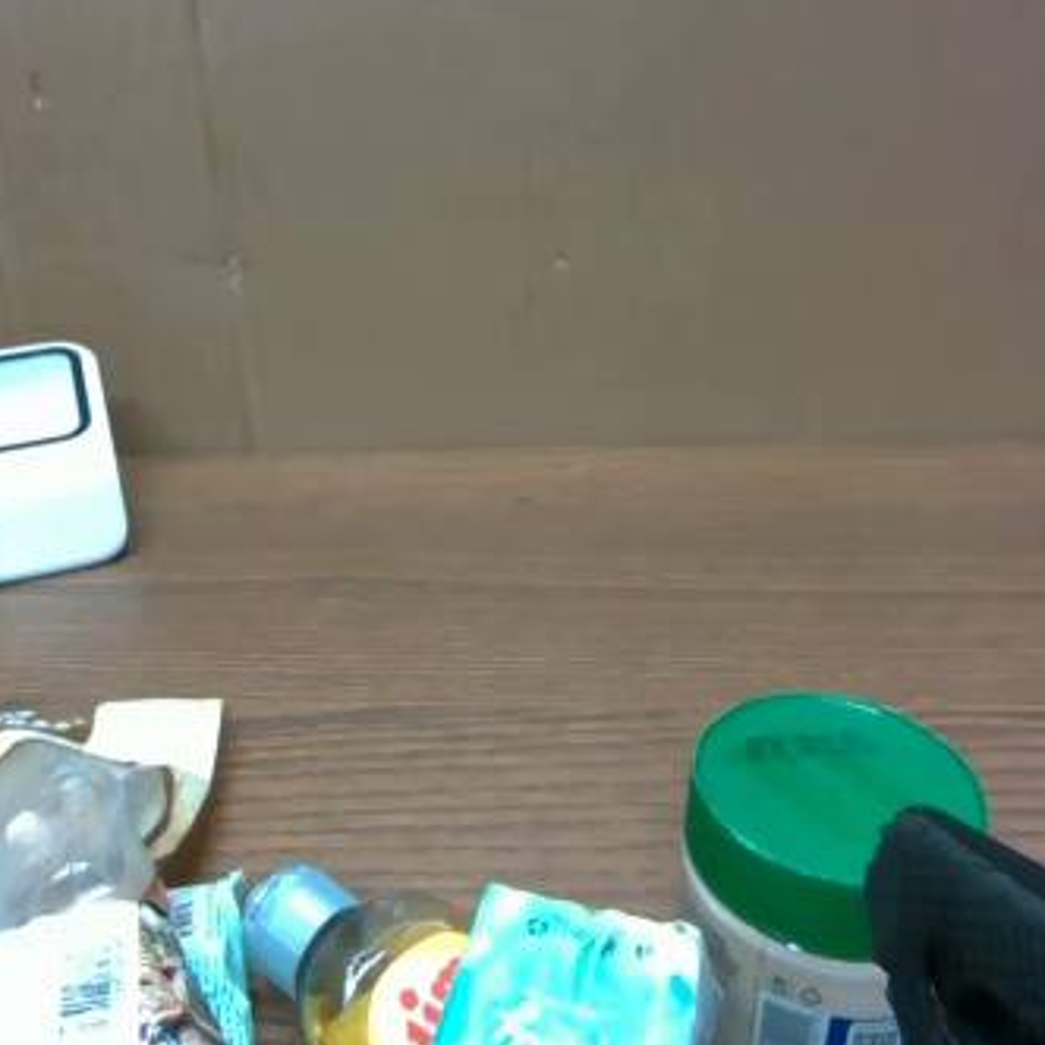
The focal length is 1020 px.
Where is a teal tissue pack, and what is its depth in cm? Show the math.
Location: (587, 977)
Edges: (464, 967), (706, 967)
Span in the image = 706 - 464 = 242 px
Actual span ≈ 5.0 cm
Depth = focal length × actual span / span in the image = 1020 × 5.0 / 242 = 21.1 cm
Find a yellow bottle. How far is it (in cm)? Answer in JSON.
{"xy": [363, 958], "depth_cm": 25.8}
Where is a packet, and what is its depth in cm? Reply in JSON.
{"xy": [20, 819], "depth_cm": 29.5}
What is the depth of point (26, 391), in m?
0.555
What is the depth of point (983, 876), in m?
0.078
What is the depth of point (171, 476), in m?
0.635
